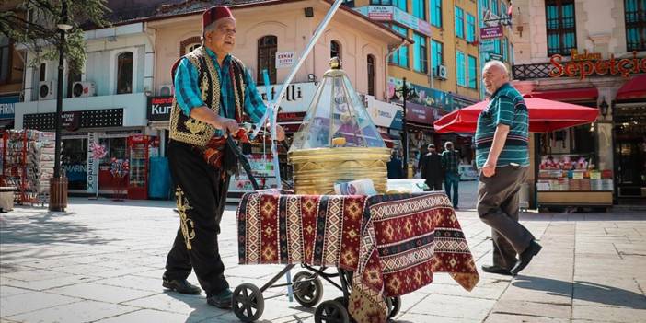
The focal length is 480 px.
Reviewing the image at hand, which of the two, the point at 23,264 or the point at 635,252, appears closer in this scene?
the point at 23,264

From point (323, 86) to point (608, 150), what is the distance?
38.6 ft

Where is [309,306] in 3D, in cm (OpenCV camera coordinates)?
(-9, 97, 319)

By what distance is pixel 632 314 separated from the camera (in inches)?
116

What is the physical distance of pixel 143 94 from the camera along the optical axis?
19.3 meters

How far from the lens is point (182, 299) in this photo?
10.9ft

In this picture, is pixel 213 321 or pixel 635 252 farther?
pixel 635 252

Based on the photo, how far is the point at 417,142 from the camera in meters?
26.2

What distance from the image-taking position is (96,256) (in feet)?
16.5

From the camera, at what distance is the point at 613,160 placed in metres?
12.5

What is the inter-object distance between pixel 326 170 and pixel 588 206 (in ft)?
32.8

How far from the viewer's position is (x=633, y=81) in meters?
11.5

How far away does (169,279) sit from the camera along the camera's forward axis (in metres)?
3.50

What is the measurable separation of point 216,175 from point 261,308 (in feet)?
3.16

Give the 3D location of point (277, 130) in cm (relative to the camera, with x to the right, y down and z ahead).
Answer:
(-31, -21, 323)

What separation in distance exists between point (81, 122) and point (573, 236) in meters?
19.6

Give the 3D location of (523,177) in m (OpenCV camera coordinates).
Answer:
(1.81, 0.14, 4.34)

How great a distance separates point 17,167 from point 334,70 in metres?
13.6

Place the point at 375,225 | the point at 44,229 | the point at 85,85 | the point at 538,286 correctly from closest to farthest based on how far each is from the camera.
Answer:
the point at 375,225, the point at 538,286, the point at 44,229, the point at 85,85

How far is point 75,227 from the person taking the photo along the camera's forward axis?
7.94 m

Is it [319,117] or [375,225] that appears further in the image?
[319,117]

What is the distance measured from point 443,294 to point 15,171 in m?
14.1

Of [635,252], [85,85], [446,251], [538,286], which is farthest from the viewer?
[85,85]
